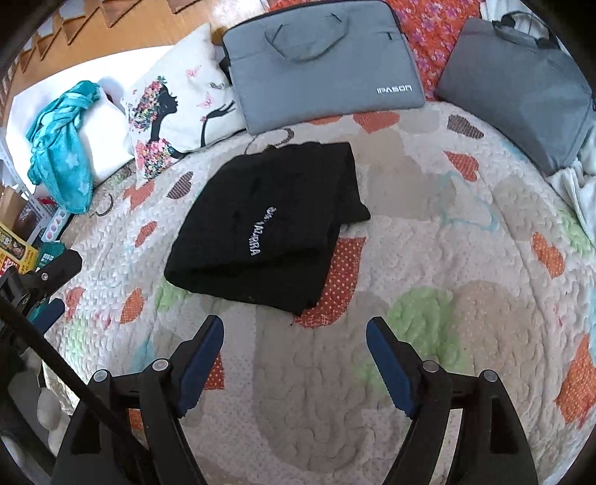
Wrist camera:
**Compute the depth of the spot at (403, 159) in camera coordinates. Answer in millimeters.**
262

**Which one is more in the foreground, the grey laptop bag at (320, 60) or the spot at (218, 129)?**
grey laptop bag at (320, 60)

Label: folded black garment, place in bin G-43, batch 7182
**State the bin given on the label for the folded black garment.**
G-43

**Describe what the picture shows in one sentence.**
A two-fingered gripper faces a quilted bed holding a folded black cloth, grey bags, a decorated pillow and a teal scarf.

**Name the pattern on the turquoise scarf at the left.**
Lighter stars

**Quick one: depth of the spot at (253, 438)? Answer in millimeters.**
140

